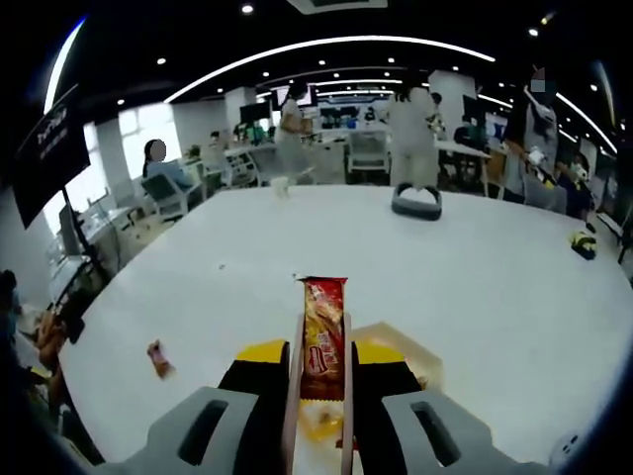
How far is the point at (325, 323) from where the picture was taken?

around 11.7 centimeters

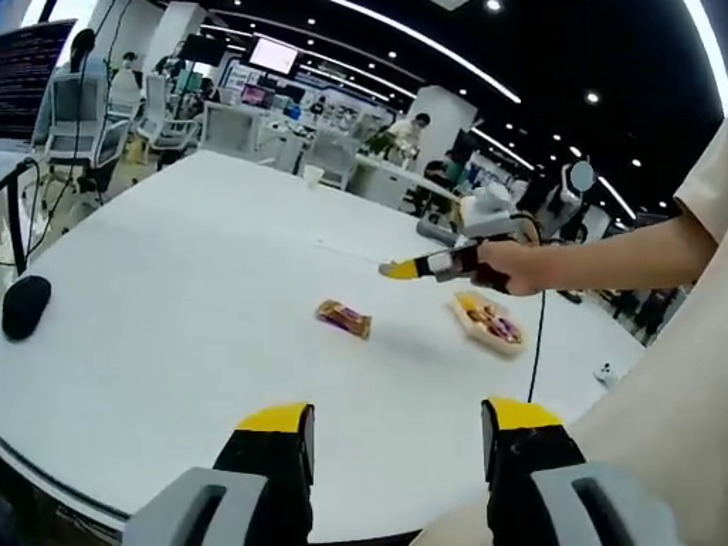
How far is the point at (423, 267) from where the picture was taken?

around 41.8 centimeters

